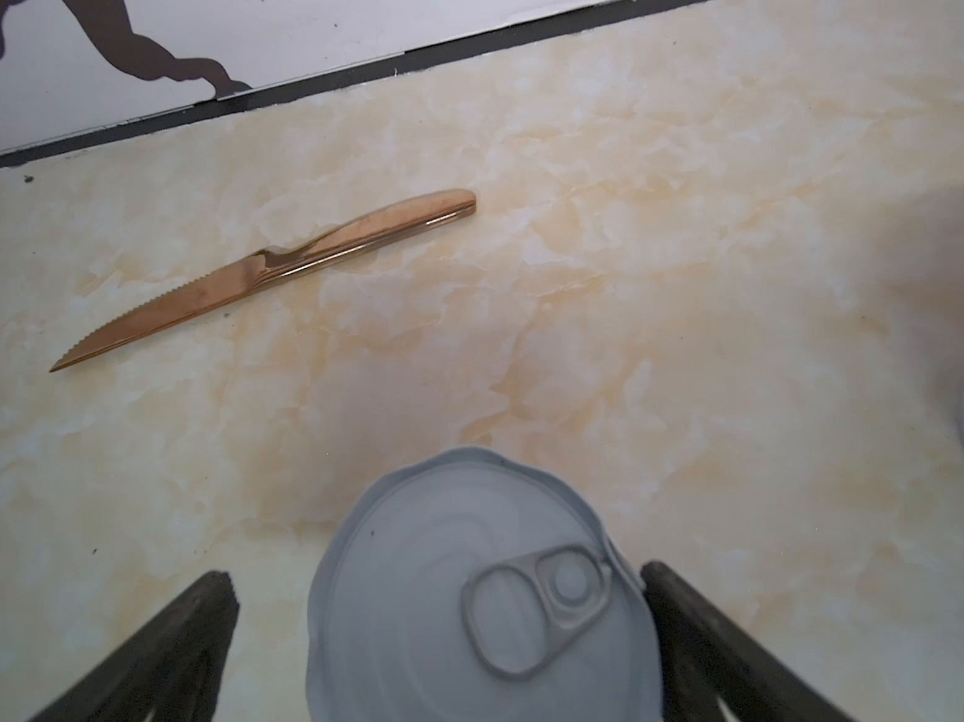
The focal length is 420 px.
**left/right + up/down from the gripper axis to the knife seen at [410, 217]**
Left by 0.8 cm; up by 5.2 cm.

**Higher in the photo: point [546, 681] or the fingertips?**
The fingertips.

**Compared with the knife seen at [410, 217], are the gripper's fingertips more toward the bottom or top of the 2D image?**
Bottom.

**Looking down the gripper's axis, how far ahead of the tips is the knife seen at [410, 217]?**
14.2 cm.

